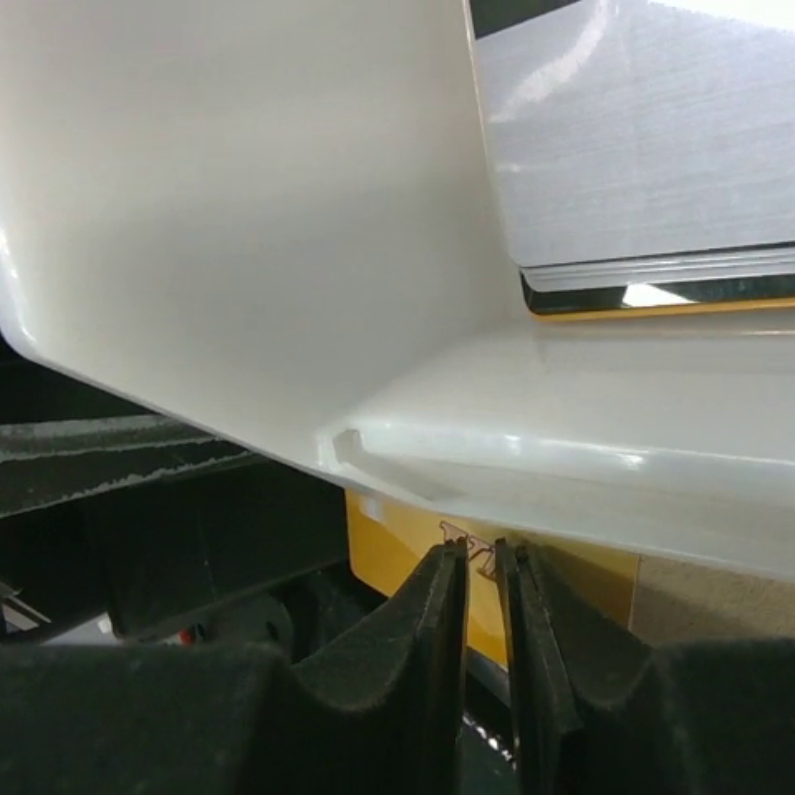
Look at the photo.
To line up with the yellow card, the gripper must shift left.
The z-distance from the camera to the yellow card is 18.5 cm.
